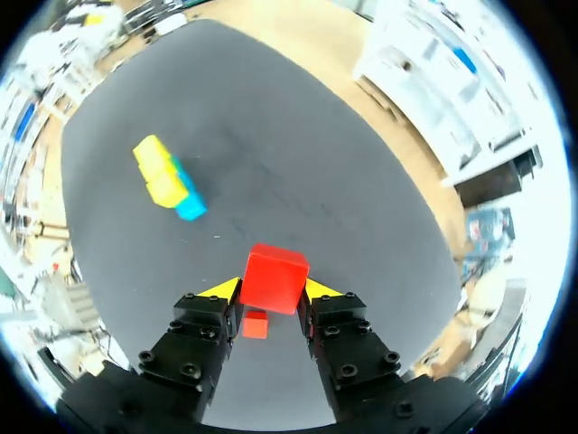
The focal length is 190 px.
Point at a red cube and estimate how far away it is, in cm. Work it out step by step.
Location: (273, 279)
Edge pixels: (245, 272), (304, 287)
Size in pixels = sqrt((304 - 245)^2 + (287 - 272)^2) = 61 px
Real size ≈ 3.1 cm
Distance = focal length * real size / size in pixels = 190 * 3.1 / 61 = 9.7 cm
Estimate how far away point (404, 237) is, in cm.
27.2
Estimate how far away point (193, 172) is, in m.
0.281
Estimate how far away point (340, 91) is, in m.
1.161
